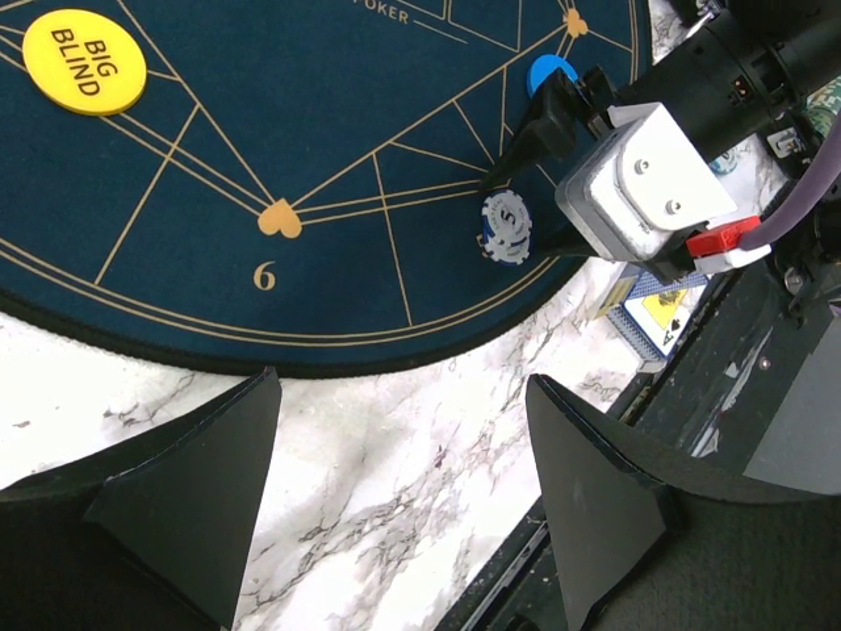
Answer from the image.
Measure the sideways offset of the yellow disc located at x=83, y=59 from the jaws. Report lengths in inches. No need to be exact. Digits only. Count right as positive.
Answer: -6
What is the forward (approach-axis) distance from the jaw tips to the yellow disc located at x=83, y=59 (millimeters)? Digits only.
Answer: 175
